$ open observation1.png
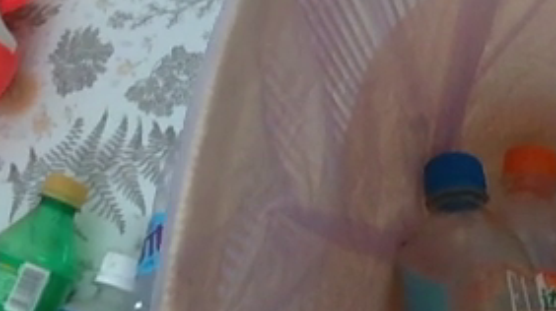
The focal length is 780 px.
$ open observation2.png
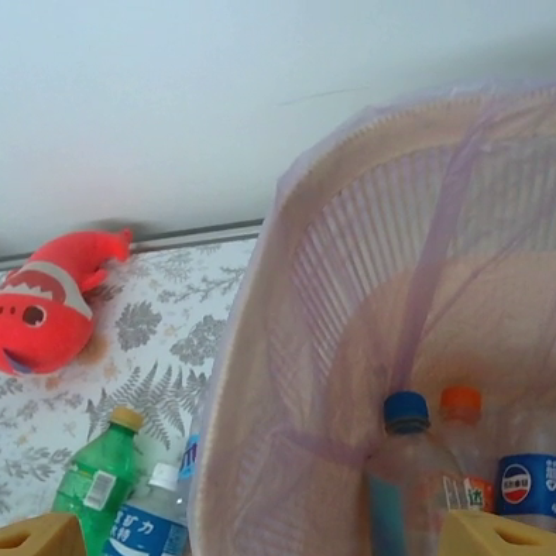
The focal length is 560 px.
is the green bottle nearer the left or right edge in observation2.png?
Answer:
Left.
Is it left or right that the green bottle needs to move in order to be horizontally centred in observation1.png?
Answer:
Right.
